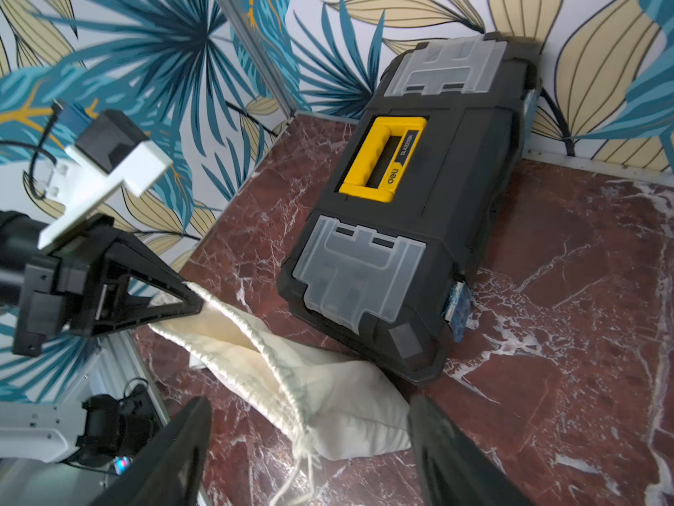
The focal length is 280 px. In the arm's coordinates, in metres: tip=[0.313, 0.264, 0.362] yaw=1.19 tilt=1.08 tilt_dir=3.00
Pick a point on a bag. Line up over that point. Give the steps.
Bag: pixel (232, 340)
Where the gripper would land: (420, 436)
Error right in the picture ~ -0.104 m
Error up in the picture ~ 0.054 m
Picture right, in the arm's axes = (cos(yaw), sin(yaw)) = (cos(1.19), sin(1.19)) = (0.372, 0.928)
Picture up, in the arm's axes = (-sin(yaw), cos(yaw)) = (-0.928, 0.372)
Move = error right * picture right + error up * picture up = -0.104 * (0.372, 0.928) + 0.054 * (-0.928, 0.372) = (-0.089, -0.076) m
New position = tip + move = (0.313, 0.264) + (-0.089, -0.076) = (0.224, 0.188) m
Length of the move = sqrt((-0.089)**2 + (-0.076)**2) = 0.117 m
Lined up already (within 0.02 m)? 0.117 >= 0.02, so no
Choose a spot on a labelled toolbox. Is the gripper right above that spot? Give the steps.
Labelled toolbox: pixel (381, 264)
Where the gripper would land: (420, 436)
Error right in the picture ~ 0.007 m (as if seen from straight overhead; perspective puts the point's pixel left of the landing spot)
Error up in the picture ~ 0.136 m
Picture right, in the arm's axes = (cos(yaw), sin(yaw)) = (cos(1.19), sin(1.19)) = (0.372, 0.928)
Picture up, in the arm's axes = (-sin(yaw), cos(yaw)) = (-0.928, 0.372)
Move = error right * picture right + error up * picture up = 0.007 * (0.372, 0.928) + 0.136 * (-0.928, 0.372) = (-0.124, 0.057) m
New position = tip + move = (0.313, 0.264) + (-0.124, 0.057) = (0.189, 0.321) m
Length of the move = sqrt((-0.124)**2 + 0.057**2) = 0.136 m
Lined up (within 0.02 m)? 0.136 >= 0.02, so no
